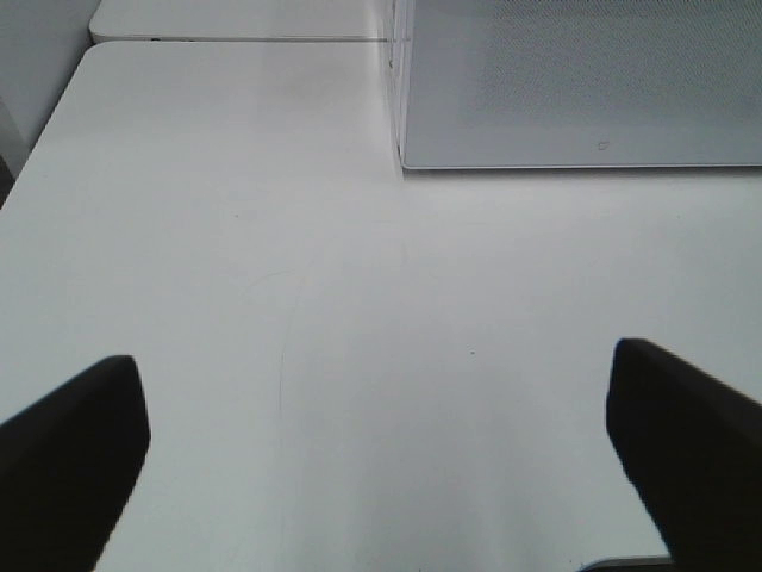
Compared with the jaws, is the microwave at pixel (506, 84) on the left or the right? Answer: right
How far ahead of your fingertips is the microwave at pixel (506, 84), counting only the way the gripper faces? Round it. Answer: 38 cm
